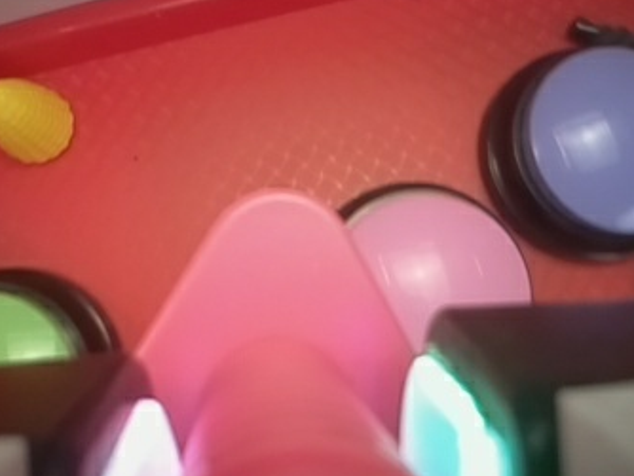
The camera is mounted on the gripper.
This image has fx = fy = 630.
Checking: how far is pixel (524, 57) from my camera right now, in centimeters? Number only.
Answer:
26.0
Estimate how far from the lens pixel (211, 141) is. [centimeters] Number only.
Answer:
25.2
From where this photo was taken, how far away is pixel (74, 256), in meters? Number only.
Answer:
0.247
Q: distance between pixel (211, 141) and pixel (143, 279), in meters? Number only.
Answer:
0.062
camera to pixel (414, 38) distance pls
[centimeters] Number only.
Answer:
25.9
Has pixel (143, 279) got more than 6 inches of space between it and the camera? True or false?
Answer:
True
